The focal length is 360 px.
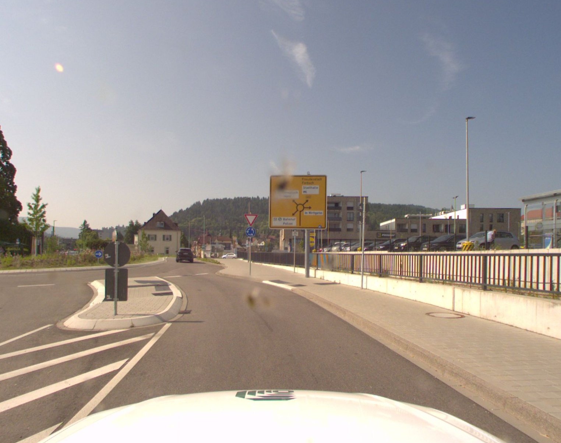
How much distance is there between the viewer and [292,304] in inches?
389

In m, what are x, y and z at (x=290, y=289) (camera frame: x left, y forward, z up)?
(-0.34, 13.84, -2.66)

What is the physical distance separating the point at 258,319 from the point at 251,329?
1.18 meters

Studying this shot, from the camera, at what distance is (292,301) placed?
34.7 feet

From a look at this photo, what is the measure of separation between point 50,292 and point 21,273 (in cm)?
1090

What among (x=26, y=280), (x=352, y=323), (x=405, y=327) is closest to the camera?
(x=405, y=327)

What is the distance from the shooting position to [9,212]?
68612 mm

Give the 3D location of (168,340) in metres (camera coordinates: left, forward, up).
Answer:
(1.97, 5.95, -2.05)

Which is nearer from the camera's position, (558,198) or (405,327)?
(405,327)

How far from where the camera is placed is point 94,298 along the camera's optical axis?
11258 mm

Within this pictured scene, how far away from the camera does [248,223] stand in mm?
21423

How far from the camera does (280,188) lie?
65.0 ft

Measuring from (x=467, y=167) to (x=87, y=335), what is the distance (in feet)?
74.7

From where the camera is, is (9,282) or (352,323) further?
(9,282)

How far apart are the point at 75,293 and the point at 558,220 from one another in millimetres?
20682

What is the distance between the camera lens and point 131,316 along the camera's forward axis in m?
7.43

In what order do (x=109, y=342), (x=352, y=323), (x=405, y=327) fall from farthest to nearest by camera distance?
(x=352, y=323) > (x=405, y=327) > (x=109, y=342)

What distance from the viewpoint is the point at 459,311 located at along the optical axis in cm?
826

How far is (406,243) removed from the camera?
30238mm

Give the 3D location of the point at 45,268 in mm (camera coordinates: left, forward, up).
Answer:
(16668, 24016, -3255)

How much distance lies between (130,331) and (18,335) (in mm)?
2074

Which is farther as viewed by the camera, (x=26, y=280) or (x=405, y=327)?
(x=26, y=280)

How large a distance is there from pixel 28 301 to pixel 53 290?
299cm
